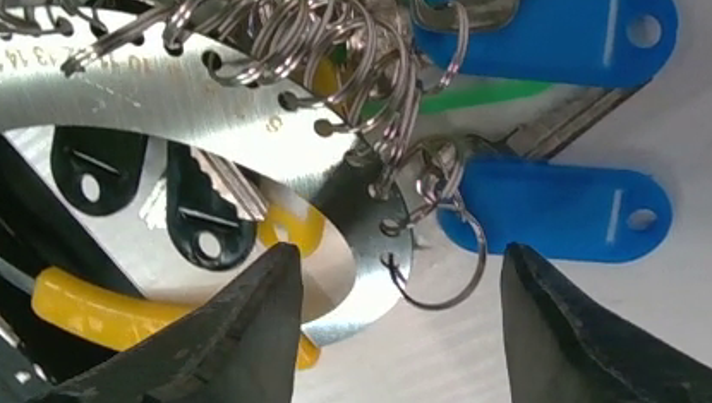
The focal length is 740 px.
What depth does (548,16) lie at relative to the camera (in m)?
0.131

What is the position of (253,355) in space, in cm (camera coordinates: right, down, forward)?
(-1.4, 2.1, 10.3)

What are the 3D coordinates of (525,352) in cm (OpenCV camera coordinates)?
(2.8, 2.4, 11.9)

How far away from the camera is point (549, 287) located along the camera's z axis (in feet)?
0.368

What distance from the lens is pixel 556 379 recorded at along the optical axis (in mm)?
95

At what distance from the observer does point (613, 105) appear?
14.1 centimetres

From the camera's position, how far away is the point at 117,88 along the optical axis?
0.150 meters

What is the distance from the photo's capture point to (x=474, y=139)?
0.150 m

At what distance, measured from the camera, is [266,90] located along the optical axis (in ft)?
0.458

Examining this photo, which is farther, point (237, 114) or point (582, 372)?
point (237, 114)

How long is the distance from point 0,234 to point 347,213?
0.342 ft

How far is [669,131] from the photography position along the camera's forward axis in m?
0.141

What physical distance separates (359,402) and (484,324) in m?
0.042

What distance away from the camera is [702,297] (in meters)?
0.157

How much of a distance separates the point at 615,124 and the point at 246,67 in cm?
7.3

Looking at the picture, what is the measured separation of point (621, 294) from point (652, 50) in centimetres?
5.7

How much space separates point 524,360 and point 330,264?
5.5cm

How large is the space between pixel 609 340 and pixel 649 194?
0.207ft

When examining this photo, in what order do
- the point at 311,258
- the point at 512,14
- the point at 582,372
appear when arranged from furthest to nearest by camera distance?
the point at 311,258, the point at 512,14, the point at 582,372

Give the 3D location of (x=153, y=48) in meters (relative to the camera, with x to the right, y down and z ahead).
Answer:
(-0.038, -0.029, 0.142)

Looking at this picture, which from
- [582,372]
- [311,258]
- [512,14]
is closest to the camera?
[582,372]

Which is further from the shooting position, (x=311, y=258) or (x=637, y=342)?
(x=311, y=258)
